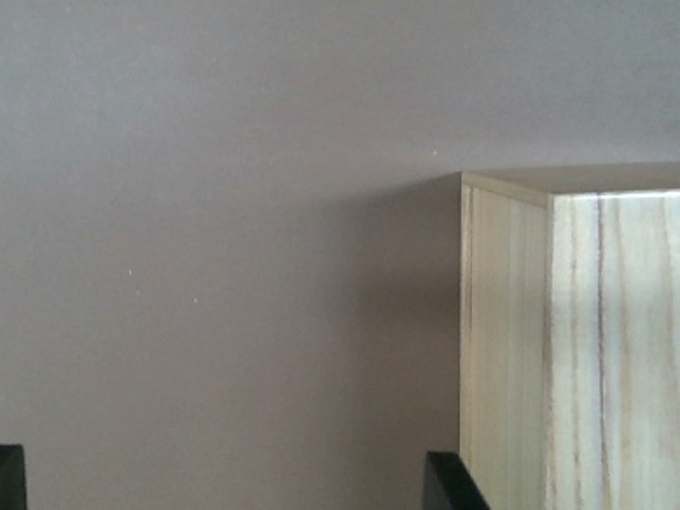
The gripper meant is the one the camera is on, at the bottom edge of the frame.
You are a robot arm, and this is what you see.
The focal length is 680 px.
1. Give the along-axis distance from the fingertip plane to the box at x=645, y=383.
about 25.3cm
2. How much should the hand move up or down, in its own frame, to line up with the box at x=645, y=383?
down by 5.3cm
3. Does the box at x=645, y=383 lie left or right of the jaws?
right
